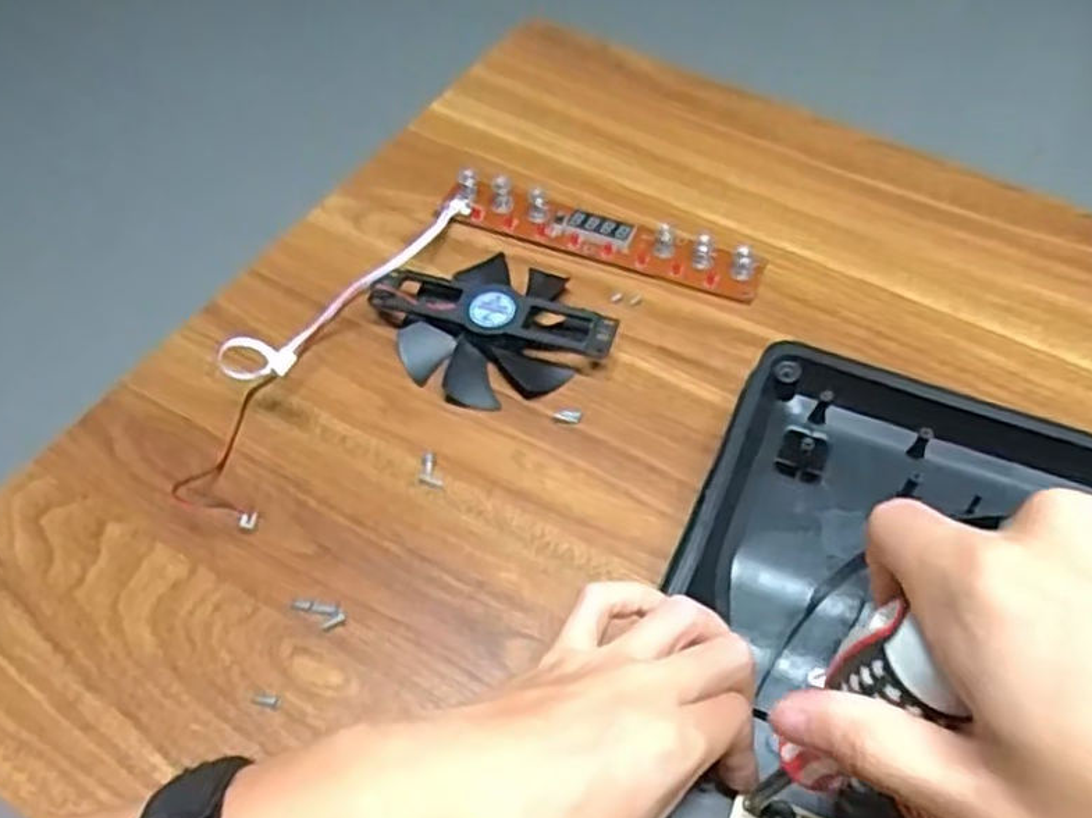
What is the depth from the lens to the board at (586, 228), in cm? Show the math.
Edge pixels: (450, 190), (761, 280)
Real span across the line of sight ~ 20.1 cm
Apparent span = sqrt((761 - 450)**2 + (280 - 190)**2) = 324 px
Focal length ~ 930 px
Distance = focal length * real span / apparent span = 930 * 20.1 / 324 = 57.7 cm
